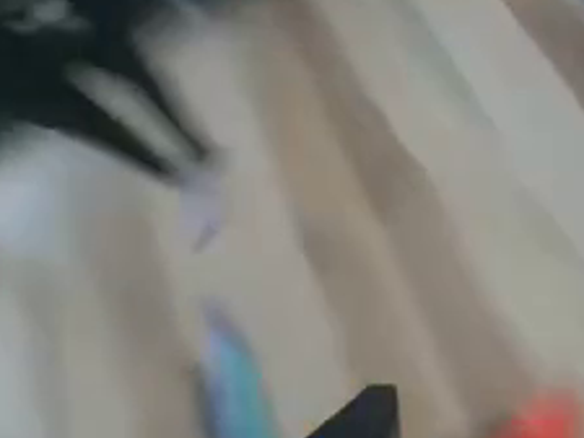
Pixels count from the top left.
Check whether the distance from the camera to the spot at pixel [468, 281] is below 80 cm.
Yes
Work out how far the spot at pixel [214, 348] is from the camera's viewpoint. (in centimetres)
48.8 cm
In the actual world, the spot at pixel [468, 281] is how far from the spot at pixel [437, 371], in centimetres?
5.0 cm
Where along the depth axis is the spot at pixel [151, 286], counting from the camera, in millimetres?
546 mm
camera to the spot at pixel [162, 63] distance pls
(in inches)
26.6 in
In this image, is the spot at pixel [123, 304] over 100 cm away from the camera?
No
